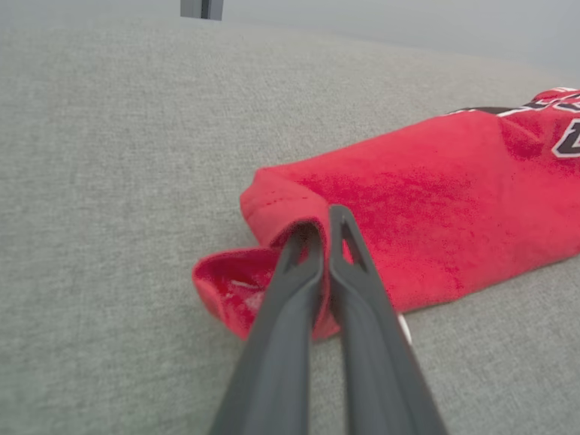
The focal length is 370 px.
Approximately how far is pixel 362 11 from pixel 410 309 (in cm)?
63.1

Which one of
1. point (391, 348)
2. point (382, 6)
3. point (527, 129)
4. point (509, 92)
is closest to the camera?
point (391, 348)

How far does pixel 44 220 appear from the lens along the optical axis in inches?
5.62

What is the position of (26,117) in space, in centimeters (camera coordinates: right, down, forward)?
(-12.1, -4.6, 17.7)

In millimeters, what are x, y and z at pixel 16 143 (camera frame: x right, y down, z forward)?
(-117, -32, 165)

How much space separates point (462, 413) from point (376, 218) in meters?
0.077

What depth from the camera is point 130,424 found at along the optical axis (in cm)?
10.9

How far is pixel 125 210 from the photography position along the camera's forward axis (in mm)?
152

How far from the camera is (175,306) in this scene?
0.431 ft

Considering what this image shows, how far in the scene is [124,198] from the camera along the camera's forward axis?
0.508ft

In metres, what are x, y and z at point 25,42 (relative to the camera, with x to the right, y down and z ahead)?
(-0.159, -0.106, 0.225)

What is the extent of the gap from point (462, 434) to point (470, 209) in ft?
0.295

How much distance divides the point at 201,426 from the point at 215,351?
0.021 m

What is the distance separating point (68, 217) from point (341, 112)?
159mm

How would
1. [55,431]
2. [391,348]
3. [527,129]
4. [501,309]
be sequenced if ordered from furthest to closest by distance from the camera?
[527,129]
[501,309]
[55,431]
[391,348]

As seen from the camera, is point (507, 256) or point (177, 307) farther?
point (507, 256)

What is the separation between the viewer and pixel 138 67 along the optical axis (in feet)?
0.738

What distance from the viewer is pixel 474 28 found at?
26.95 inches

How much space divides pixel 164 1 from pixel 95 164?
495mm

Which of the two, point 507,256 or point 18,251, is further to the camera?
point 507,256

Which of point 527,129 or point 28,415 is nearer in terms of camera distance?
point 28,415

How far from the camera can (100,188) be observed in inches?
6.15

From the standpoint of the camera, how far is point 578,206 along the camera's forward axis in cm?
18.8
